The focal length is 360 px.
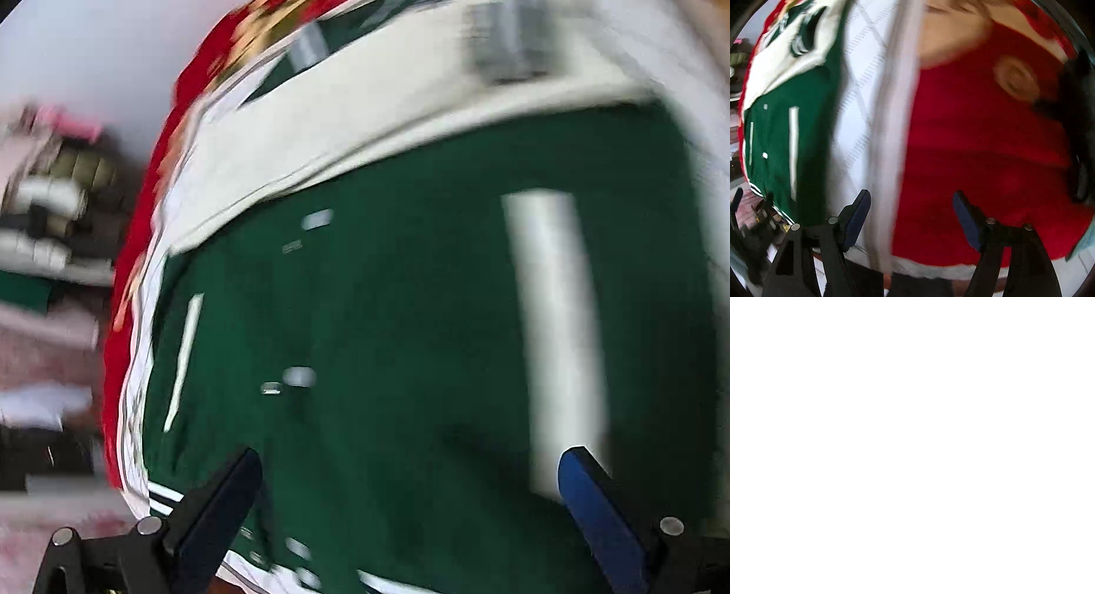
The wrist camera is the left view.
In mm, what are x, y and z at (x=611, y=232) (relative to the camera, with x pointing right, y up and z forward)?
(116, 35, 141)

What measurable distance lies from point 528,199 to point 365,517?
0.200 meters

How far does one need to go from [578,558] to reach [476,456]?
72 mm

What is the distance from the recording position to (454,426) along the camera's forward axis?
166 mm

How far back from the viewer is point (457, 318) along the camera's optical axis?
0.181 metres

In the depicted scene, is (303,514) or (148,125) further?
(148,125)

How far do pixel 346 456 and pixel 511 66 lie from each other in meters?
0.279

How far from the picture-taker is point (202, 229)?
0.408 m

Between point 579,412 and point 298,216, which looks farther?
point 298,216

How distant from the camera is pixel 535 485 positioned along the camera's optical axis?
13.5 cm

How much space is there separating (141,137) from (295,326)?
1769 millimetres

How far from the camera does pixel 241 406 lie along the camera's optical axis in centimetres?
27.8

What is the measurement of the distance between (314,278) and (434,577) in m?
0.211

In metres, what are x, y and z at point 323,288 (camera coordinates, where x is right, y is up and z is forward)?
(-0.030, 0.007, 0.254)

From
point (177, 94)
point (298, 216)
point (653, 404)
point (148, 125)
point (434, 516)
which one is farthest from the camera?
point (148, 125)

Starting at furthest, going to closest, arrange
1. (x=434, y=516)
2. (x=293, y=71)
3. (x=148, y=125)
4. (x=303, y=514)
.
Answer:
(x=148, y=125) > (x=293, y=71) > (x=303, y=514) > (x=434, y=516)

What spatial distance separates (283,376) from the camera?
25.5 centimetres

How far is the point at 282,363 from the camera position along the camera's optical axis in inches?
10.28

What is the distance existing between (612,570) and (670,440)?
89 millimetres

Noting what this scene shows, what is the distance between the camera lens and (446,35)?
0.237 metres

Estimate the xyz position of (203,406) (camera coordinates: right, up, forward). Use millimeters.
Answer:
(-163, -103, 321)

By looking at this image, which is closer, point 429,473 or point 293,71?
point 429,473

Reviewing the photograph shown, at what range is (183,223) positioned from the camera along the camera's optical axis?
474 millimetres
